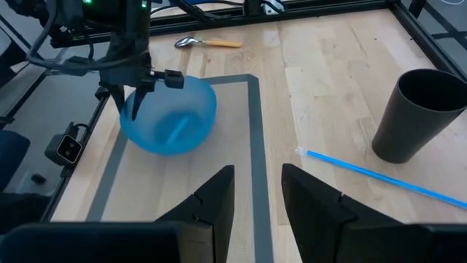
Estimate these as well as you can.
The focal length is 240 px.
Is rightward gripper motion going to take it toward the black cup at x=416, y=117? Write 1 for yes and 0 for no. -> 1
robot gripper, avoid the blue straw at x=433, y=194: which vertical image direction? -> up
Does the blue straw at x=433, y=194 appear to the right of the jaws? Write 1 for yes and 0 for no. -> 1
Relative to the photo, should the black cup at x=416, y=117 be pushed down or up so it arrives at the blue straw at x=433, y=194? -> down
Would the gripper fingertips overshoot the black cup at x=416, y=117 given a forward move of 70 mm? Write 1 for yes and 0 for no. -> 0
